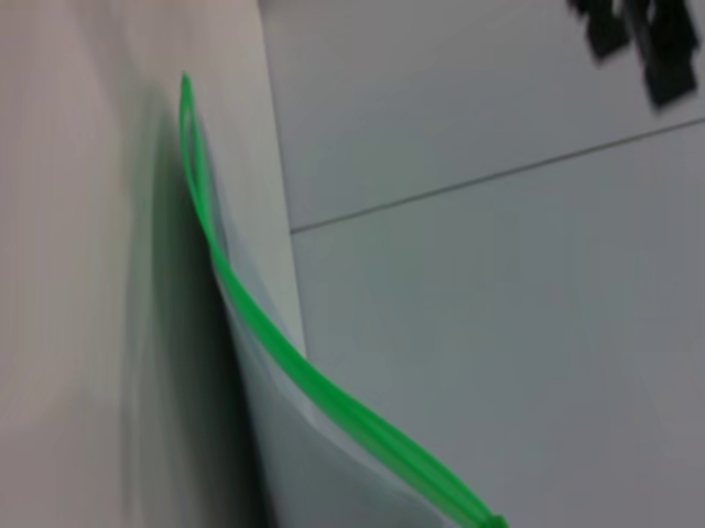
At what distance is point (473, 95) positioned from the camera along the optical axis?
1.803 feet

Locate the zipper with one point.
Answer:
[308, 380]

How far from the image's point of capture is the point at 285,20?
64.2cm

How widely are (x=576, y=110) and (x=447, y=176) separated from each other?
108 mm

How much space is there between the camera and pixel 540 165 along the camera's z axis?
510 mm

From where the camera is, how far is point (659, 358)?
444mm

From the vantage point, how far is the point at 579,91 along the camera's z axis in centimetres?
51.8

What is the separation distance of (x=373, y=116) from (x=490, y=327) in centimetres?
21.3

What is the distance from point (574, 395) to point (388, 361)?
0.14 meters

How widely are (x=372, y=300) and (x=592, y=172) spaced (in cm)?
19.1

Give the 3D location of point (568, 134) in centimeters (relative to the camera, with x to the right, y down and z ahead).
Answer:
(15.9, -10.0, 51.0)

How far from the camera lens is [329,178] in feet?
1.89

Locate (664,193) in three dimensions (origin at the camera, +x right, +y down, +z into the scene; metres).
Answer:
(0.216, -0.052, 0.477)

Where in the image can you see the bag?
[270, 440]

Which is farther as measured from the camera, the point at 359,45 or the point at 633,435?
the point at 359,45

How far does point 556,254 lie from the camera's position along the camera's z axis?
19.08 inches

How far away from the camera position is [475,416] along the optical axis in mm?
473
